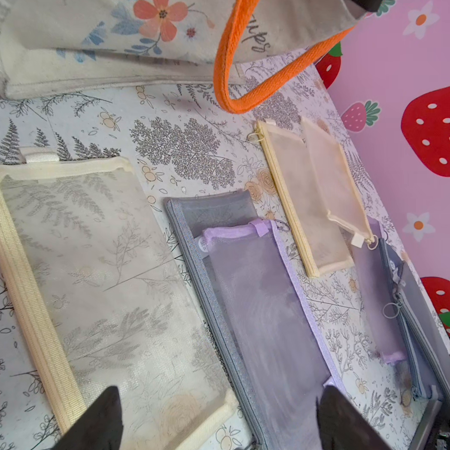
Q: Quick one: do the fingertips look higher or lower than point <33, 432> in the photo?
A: Higher.
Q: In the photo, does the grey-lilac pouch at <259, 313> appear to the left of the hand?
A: No.
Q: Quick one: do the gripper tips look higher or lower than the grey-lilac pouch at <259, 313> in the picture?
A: Lower.
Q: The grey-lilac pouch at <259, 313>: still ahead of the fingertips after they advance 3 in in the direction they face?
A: Yes.
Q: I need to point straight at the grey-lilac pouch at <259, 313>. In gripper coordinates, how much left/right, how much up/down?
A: Right 1.4 in; down 4.5 in.
